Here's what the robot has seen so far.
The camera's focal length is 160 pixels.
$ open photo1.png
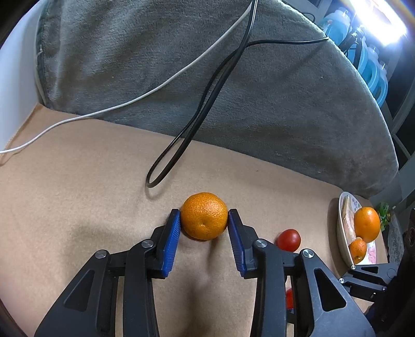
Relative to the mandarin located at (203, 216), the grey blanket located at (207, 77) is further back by 2.5 centimeters.
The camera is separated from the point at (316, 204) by 19.7 centimeters.
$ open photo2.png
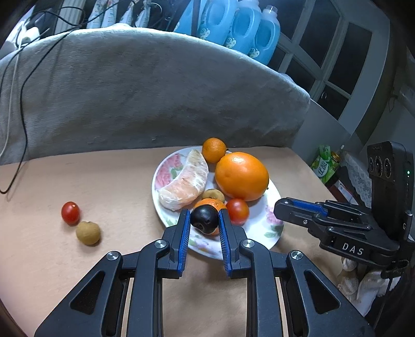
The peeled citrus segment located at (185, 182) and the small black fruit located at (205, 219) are 8.2 centimeters apart.
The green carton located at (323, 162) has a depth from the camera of 57.2 centimeters.
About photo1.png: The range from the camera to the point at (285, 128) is 16.8 centimeters.
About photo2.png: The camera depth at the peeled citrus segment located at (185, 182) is 18.8 centimeters.
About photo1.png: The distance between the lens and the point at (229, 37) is 9.7 centimeters.
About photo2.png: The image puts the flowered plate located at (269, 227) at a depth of 18.1 centimeters.
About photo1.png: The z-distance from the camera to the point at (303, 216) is 17.3 centimeters.
